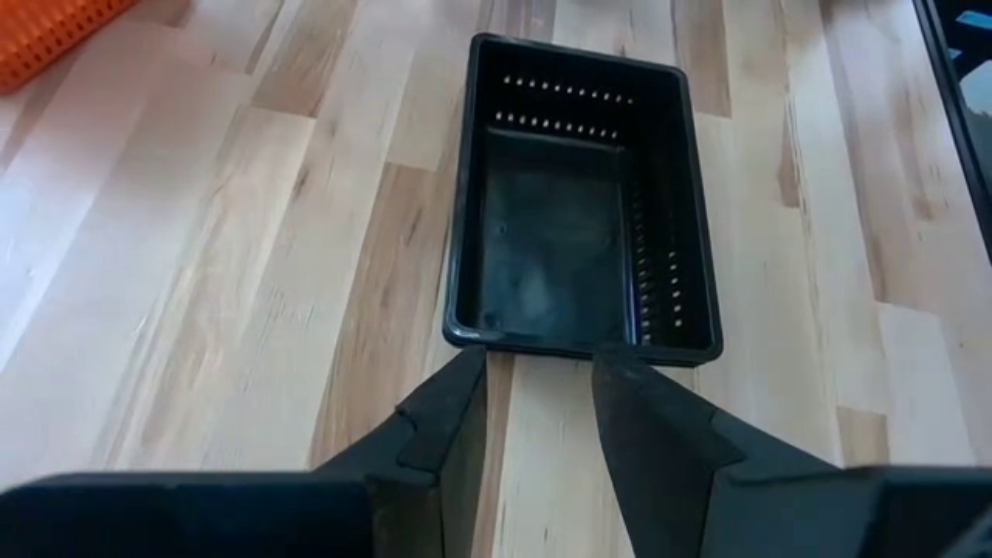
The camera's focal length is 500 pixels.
> What direction, left or right, puts the gripper in line with the black basket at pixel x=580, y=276?
right
> Looking down the gripper's axis, how far ahead of the tips is the black basket, in centimeters? Leave out the unit.
17
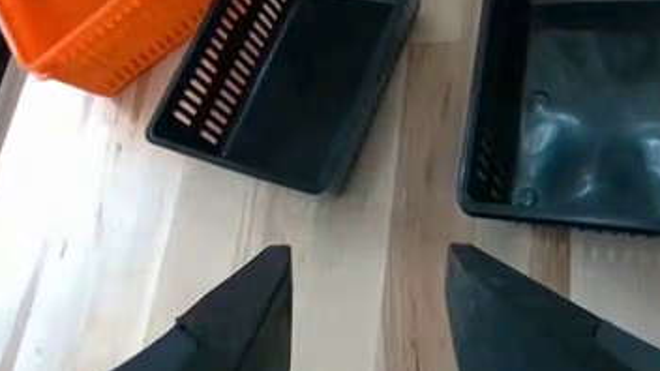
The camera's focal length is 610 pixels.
> What direction, left or right, puts the gripper in line with the black basket at pixel x=623, y=118?
right
> Looking down the gripper's axis, how far ahead of the tips is the black basket at pixel x=623, y=118, in centimeters? Leave out the unit.
19
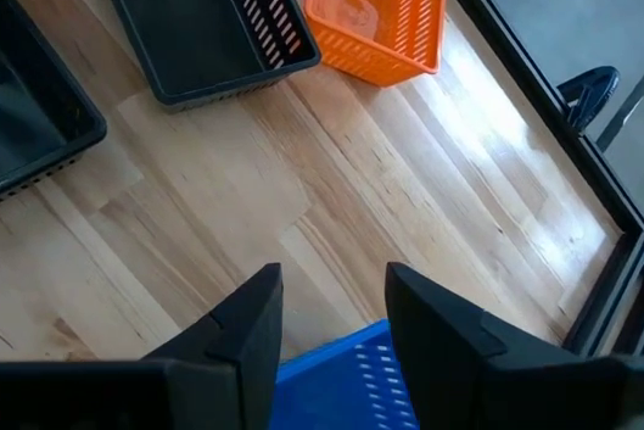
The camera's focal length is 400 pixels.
> What direction, left or right, puts the gripper in line with the orange basket at pixel x=375, y=28?
right
> Looking down the gripper's axis, how far ahead of the tips is the black basket at pixel x=222, y=42, in centimeters? Leave out the unit.
23
